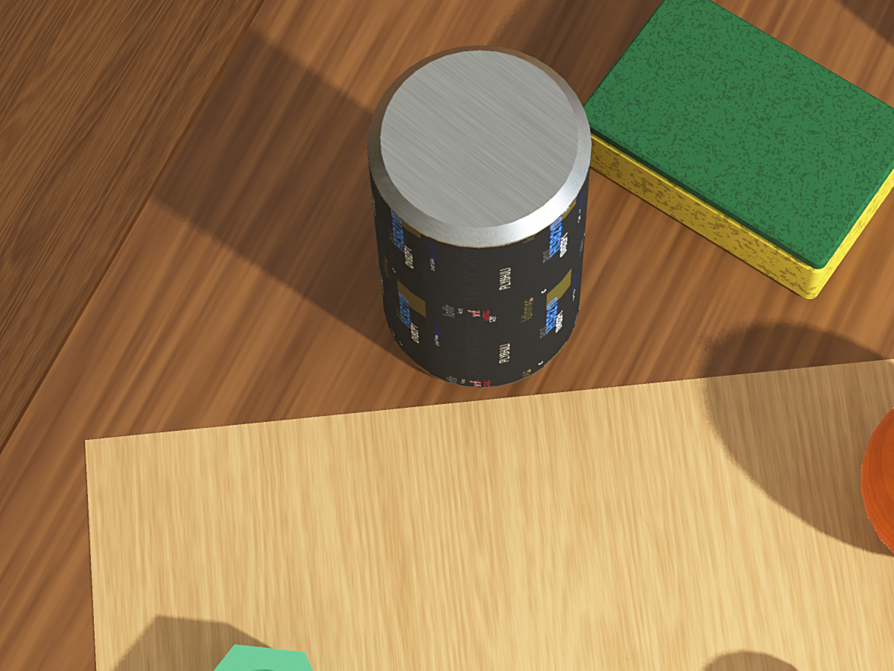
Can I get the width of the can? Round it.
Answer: 6 cm
